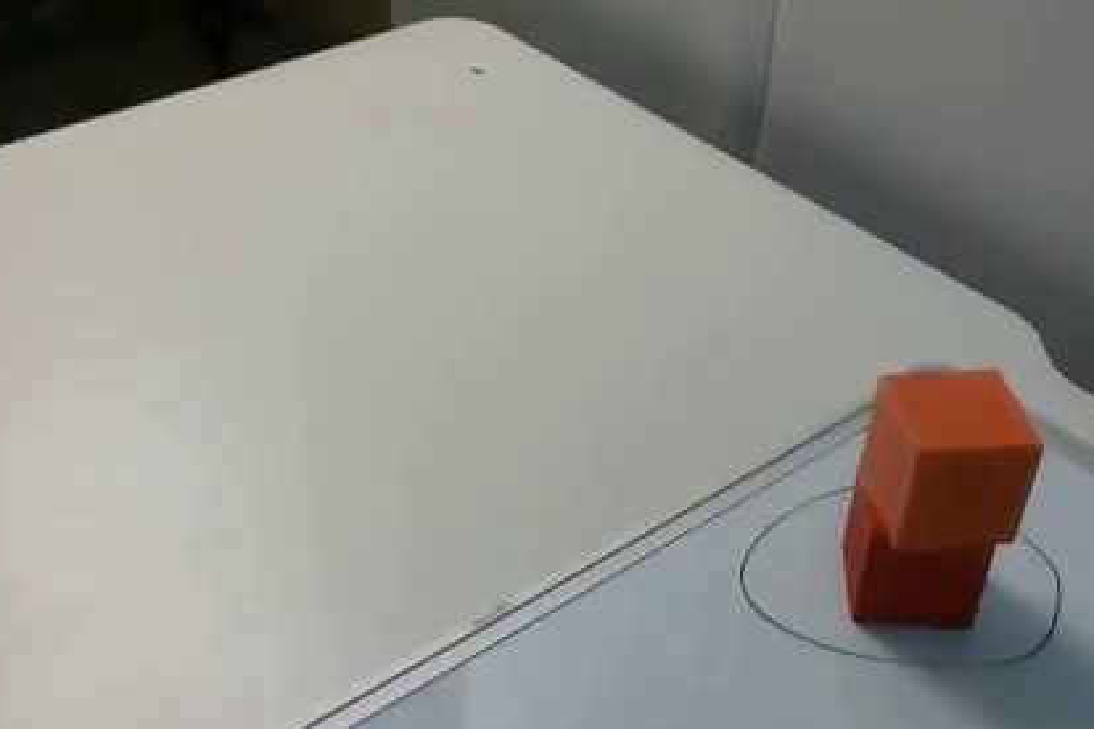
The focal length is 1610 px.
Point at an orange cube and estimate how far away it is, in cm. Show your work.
Location: (952, 455)
Edge pixels: (862, 460), (1039, 460)
Span in pixels = 1039 - 862 = 177 px
Real span ~ 7.0 cm
Distance = focal length * real span / span in pixels = 1610 * 7.0 / 177 = 63.7 cm
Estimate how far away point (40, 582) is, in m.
0.672
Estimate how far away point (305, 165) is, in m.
0.952
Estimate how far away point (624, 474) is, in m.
0.749
